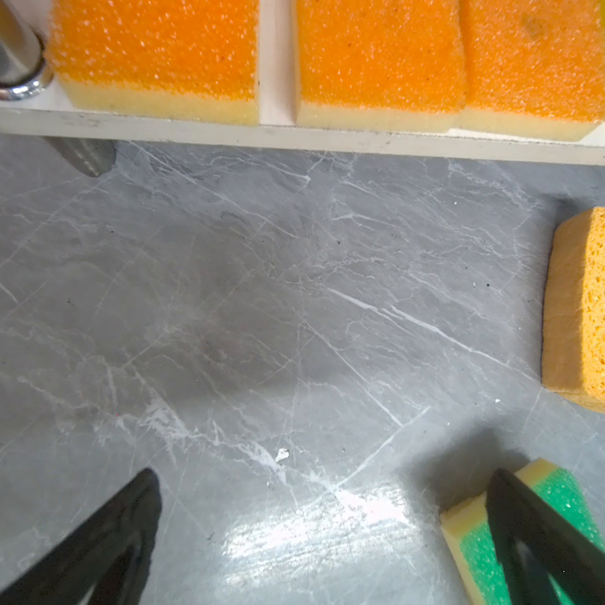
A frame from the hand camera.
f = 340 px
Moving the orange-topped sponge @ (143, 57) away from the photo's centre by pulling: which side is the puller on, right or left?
left
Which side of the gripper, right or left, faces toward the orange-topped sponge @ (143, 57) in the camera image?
left
